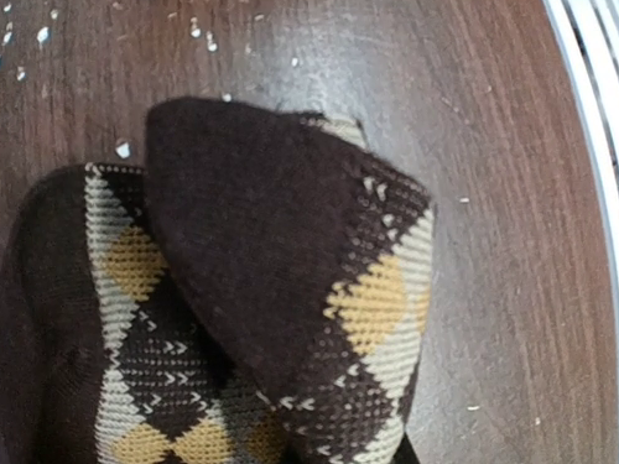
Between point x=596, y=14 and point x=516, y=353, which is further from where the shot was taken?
point x=596, y=14

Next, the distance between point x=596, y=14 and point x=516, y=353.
~6.8 inches

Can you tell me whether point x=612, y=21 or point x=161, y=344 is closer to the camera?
point x=161, y=344

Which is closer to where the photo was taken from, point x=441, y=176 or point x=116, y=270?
point x=116, y=270

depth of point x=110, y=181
~3.0 inches

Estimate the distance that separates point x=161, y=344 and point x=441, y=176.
~3.4 inches

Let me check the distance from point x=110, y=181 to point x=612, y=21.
~9.4 inches

